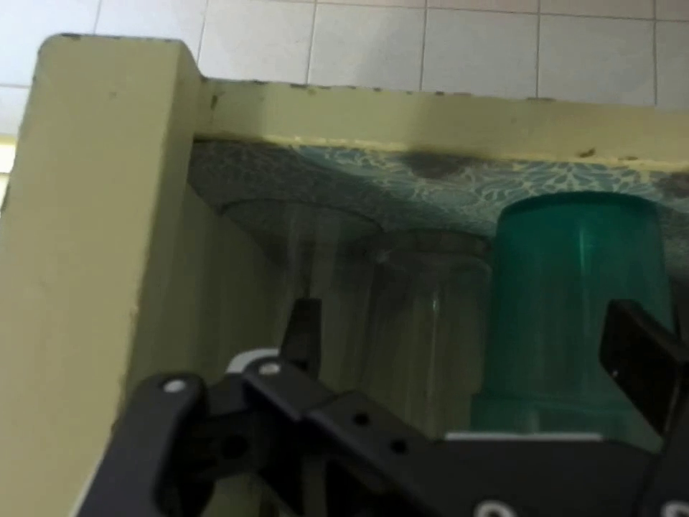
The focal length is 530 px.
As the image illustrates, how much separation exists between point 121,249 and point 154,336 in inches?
1.12

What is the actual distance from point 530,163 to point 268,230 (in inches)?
6.61

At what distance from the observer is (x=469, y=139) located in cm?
17.6

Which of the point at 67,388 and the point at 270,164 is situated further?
the point at 270,164

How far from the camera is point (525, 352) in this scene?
195 mm

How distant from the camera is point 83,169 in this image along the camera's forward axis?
159 millimetres

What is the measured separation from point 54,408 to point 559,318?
0.544ft

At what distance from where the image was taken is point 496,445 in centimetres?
9.3

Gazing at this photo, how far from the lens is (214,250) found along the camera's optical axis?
27.4 cm

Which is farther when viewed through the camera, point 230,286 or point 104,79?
point 230,286

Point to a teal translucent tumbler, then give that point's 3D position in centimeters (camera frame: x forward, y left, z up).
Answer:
(571,287), at (19.3, -8.5, -1.1)

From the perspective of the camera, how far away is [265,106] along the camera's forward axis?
18.3cm

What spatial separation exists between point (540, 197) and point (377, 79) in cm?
34.2

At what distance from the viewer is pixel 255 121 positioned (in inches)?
7.20

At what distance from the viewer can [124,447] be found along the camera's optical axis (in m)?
0.09

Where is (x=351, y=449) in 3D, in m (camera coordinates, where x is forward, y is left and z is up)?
(0.084, -0.001, -0.030)

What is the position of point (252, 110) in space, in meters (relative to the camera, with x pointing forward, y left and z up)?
(0.183, 0.032, 0.051)
